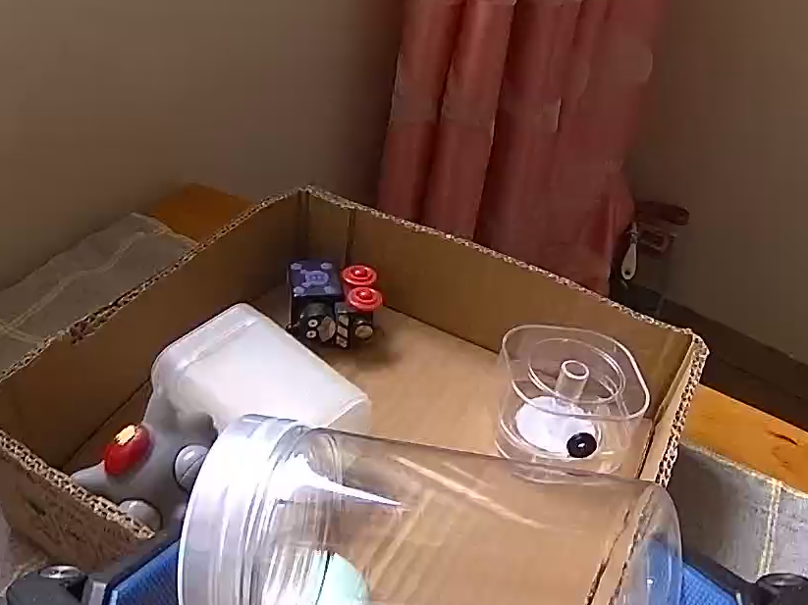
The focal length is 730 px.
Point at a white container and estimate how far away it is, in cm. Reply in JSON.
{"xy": [234, 368], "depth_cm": 31.4}
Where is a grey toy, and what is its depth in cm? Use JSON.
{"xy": [146, 470], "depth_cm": 24.1}
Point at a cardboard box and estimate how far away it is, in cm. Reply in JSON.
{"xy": [43, 421], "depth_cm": 29.0}
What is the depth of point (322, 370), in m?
0.322
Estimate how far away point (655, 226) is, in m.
1.277
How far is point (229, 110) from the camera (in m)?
0.580
